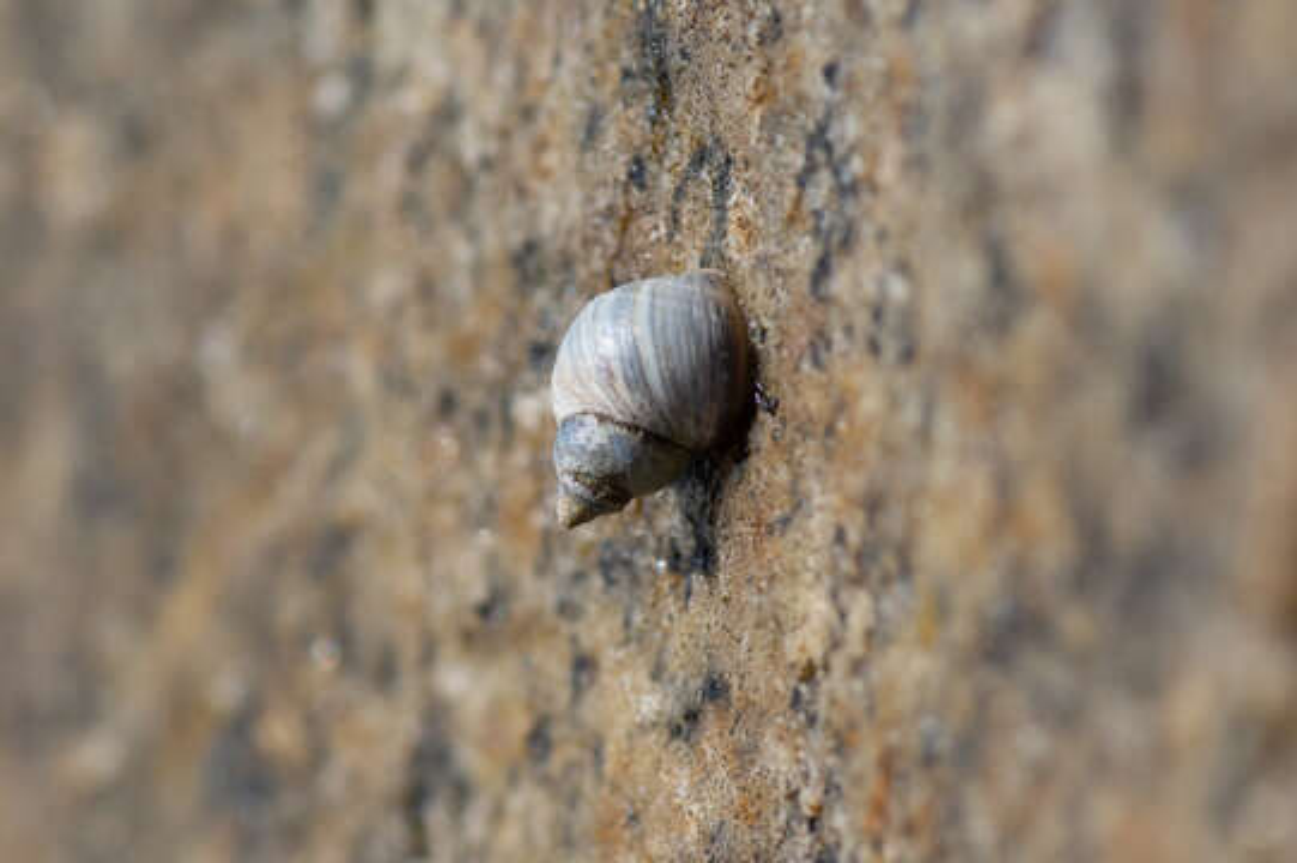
Estimate how far the surface at <1087, 521> lies from the grey snail shell at <646, 389> in the physical scene. Report lengths in cm.
Answer: 2.3
Estimate how far the surface at <912, 75> lies from the surface at <1276, 715> in the physical scene. Report lengths in cm.
Answer: 2.8
How far is the surface at <1087, 521> from where the picture was taken? Report lengths in cm.
Answer: 8.3
Report the depth difference of the surface at <456, 461> with respect to the surface at <1276, 715>. Report lengths in cm.
Answer: 4.6
How far away from the viewer does the grey snail shell at <646, 389> sit? Report lengths in cm.
Answer: 10.0
